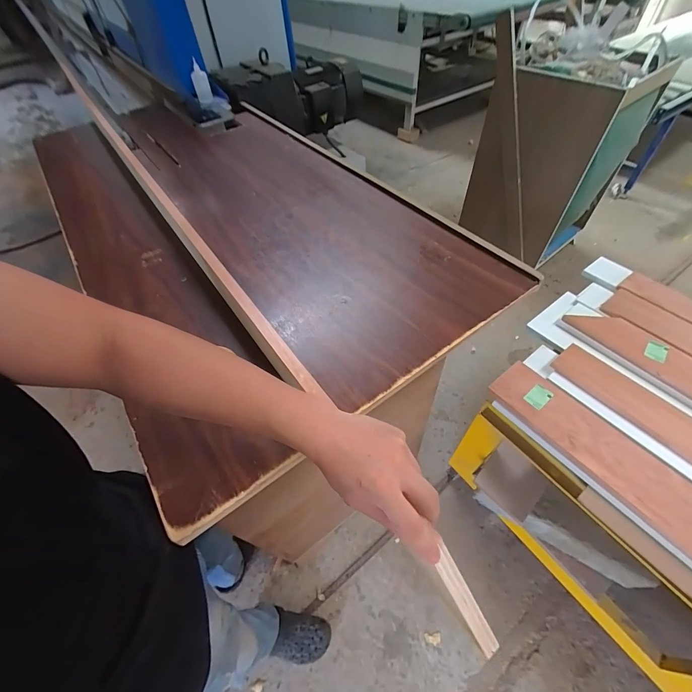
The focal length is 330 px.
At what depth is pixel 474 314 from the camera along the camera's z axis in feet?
1.841

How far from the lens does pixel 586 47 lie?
1509 millimetres

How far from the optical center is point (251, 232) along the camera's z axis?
0.769 meters

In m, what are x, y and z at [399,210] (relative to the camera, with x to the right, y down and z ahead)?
(0.127, -0.322, 0.786)

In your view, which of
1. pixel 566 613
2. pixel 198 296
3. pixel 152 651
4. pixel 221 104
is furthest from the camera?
pixel 221 104

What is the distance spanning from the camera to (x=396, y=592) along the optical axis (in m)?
1.073

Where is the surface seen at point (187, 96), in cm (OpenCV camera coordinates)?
(-62.1, -97.6, 129.5)

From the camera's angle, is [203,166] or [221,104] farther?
[221,104]

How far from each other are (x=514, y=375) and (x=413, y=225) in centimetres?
42.7

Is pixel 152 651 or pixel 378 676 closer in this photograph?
pixel 152 651

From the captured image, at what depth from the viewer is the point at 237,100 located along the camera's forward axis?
1369mm

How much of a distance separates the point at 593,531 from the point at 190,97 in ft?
6.349

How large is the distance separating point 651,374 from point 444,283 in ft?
1.890

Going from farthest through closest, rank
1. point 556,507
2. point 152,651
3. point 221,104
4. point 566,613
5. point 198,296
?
point 221,104 → point 566,613 → point 556,507 → point 198,296 → point 152,651

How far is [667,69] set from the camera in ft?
4.382

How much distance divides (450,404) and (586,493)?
31.68 inches

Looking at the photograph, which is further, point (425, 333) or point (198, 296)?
point (198, 296)

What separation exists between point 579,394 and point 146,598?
866mm

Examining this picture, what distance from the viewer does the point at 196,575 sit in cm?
47.9

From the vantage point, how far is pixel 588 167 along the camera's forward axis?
54.62 inches

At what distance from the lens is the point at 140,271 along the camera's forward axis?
0.724 meters

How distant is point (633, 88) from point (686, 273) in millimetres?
1248

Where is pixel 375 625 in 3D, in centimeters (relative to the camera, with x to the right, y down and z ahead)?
(9.3, 87.0, 103.1)
